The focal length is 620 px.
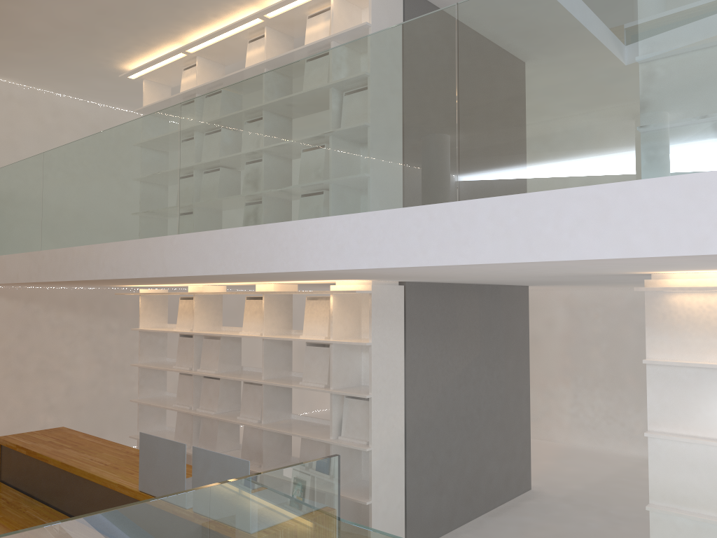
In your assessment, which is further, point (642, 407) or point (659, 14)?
point (642, 407)

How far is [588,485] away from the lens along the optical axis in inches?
224

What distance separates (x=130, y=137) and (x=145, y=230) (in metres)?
0.62

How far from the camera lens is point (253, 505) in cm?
233

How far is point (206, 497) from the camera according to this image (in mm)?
2196

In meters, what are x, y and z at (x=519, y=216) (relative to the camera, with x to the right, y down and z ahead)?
(0.52, -0.17, 2.01)

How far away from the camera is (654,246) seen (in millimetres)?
1736

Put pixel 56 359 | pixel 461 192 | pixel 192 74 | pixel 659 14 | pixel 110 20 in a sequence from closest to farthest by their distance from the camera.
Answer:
pixel 659 14, pixel 461 192, pixel 110 20, pixel 192 74, pixel 56 359

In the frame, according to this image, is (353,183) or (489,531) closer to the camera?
(353,183)

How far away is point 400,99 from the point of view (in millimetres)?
2482

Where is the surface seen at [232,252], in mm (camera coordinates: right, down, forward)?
(-606, -79, 2975)

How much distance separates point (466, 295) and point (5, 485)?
3.84 meters

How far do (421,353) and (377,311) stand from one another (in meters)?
0.57

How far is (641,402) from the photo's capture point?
6.79m

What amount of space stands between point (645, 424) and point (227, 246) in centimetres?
560

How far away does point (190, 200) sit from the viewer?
3.41 m

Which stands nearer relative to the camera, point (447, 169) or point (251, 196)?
point (447, 169)

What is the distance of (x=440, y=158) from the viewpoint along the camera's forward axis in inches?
92.3

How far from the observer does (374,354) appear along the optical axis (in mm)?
3958

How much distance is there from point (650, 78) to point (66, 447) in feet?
14.7

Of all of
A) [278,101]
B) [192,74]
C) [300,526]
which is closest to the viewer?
[300,526]

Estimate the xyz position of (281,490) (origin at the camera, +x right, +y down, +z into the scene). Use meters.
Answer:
(-0.30, 0.86, 2.43)

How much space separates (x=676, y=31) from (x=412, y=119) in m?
0.96
